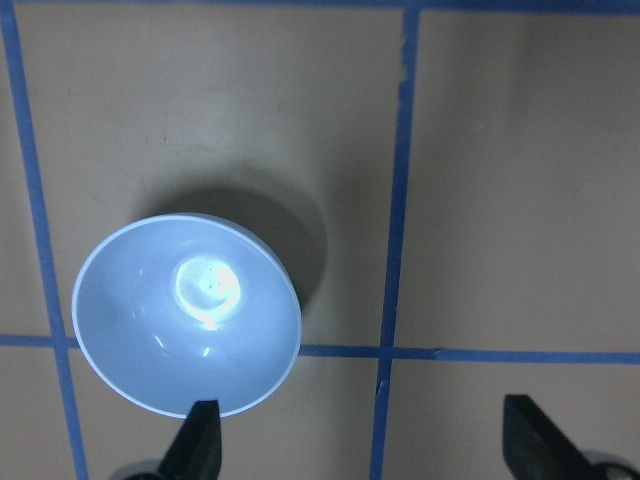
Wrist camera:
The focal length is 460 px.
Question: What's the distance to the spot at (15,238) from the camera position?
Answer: 0.304 m

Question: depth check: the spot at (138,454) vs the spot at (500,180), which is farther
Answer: The spot at (138,454)

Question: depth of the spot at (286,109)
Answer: 0.277 m

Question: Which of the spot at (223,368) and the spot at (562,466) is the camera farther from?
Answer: The spot at (223,368)

